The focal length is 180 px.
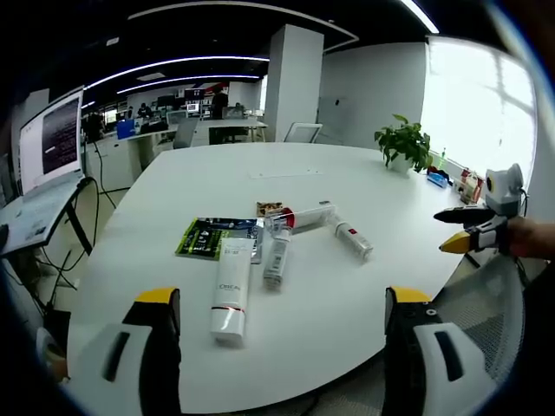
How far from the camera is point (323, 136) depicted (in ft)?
12.04

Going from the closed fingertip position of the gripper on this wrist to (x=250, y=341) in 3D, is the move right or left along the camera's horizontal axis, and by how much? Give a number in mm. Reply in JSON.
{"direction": "left", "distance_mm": 35}

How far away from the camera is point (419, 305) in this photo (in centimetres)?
6.5

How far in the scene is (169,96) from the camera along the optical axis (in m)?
3.89

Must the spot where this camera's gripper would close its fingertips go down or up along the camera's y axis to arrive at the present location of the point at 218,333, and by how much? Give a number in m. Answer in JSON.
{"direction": "down", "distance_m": 0.091}

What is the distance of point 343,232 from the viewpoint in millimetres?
349

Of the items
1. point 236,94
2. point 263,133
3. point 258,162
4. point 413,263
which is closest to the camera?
point 413,263

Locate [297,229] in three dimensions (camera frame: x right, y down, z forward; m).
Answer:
(0.036, 0.045, 0.387)

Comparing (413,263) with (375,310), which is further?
(413,263)

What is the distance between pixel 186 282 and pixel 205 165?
1.859ft

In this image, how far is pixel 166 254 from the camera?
281 mm

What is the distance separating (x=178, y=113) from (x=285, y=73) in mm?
2007

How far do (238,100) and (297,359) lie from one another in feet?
21.58

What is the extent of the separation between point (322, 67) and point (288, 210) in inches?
170.42

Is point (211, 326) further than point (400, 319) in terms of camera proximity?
Yes

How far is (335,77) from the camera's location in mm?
2944

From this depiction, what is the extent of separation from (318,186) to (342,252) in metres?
0.30

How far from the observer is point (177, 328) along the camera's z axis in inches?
2.77

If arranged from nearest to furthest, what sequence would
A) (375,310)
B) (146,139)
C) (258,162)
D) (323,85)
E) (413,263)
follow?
(375,310) → (413,263) → (258,162) → (146,139) → (323,85)

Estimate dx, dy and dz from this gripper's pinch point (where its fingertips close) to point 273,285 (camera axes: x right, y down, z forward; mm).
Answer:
(-9, 67, 135)

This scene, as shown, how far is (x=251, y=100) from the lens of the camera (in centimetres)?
547.1

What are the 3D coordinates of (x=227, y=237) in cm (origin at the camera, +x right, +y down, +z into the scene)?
(-10.3, 5.6, 33.9)

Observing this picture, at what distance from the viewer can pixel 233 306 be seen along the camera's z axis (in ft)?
0.63

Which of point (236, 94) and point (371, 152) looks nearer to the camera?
point (371, 152)

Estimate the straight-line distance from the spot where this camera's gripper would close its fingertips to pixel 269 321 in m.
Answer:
0.13

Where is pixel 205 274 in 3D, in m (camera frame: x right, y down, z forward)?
(-0.120, 0.106, 0.261)

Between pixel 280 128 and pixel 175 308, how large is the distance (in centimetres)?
303.3
